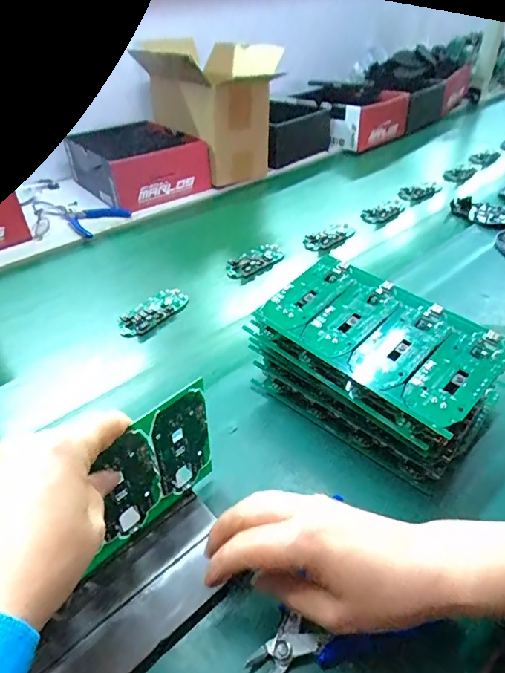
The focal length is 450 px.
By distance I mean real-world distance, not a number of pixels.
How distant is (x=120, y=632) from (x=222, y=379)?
0.783ft

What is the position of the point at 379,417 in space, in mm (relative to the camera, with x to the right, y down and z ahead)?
(98, 63, 349)

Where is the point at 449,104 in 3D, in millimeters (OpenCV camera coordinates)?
(472, -555, 1083)

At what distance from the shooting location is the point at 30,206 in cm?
78.1

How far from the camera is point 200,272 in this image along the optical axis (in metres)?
0.842

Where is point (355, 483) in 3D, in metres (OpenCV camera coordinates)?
(0.084, 0.120, 0.371)

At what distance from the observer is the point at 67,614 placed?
11.50 inches

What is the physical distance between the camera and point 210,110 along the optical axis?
29.32 inches

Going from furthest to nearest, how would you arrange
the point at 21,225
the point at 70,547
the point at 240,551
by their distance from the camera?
the point at 21,225
the point at 240,551
the point at 70,547

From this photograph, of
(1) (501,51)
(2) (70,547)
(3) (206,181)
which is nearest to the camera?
(2) (70,547)

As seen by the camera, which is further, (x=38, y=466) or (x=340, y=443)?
(x=340, y=443)

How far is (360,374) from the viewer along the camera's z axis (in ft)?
1.147

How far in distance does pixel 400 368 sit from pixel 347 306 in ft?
0.253

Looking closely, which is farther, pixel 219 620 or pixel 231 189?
pixel 231 189

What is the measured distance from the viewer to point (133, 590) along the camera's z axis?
0.302 metres

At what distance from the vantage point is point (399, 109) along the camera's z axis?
941 millimetres

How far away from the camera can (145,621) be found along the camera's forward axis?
288 mm

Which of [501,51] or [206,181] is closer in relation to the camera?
[206,181]

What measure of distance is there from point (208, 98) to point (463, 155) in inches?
27.10

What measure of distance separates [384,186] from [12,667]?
1191 mm

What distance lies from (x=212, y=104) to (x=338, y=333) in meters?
0.533

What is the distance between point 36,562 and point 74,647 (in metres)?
0.142

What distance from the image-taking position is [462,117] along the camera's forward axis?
3.760ft
